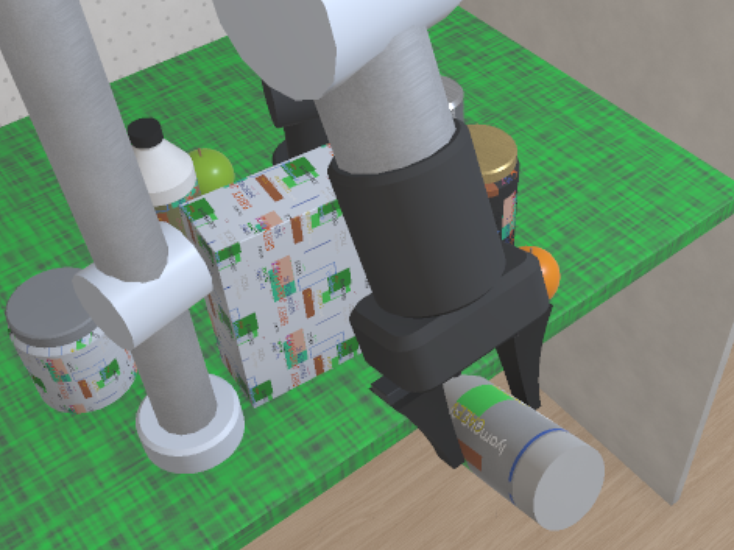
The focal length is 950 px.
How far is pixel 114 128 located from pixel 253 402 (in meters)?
0.326

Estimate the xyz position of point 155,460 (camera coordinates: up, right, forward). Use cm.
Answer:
(-15.6, -17.8, 81.3)

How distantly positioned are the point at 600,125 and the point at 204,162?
1.516 ft

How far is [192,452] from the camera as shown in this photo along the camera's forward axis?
793mm

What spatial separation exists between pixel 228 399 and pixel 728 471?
1.100m

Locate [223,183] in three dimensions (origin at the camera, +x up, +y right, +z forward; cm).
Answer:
(9.8, -15.1, 102.5)

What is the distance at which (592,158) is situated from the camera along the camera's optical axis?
107.2 cm

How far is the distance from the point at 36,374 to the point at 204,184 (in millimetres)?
281

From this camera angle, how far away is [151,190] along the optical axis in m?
0.898

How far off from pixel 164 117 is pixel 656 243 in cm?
60.1

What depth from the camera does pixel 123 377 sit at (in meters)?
0.865

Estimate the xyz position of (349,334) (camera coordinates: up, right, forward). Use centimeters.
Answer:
(-5.4, -1.5, 86.7)

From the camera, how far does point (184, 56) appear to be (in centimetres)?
125.7

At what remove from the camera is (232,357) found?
2.753ft

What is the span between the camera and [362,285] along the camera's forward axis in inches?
32.81

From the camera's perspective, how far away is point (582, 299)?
925 millimetres

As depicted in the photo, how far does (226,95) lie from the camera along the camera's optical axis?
1193mm
